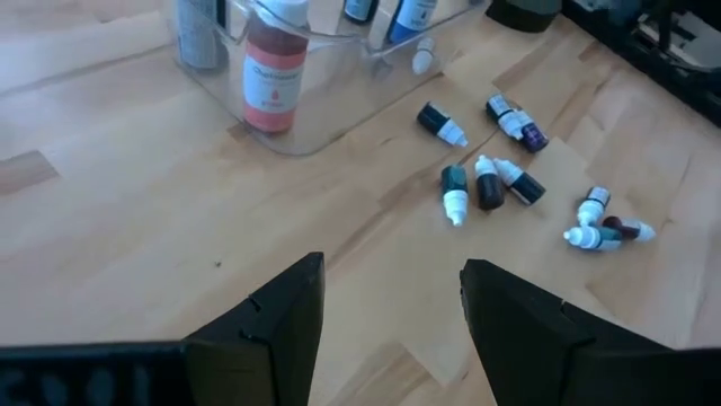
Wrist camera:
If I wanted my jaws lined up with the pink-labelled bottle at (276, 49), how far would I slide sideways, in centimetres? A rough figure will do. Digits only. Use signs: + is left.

6

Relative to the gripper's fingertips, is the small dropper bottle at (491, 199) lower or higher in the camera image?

higher

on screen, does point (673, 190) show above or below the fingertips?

above

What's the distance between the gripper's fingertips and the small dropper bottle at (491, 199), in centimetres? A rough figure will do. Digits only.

19

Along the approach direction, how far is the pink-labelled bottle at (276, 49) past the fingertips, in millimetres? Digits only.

127

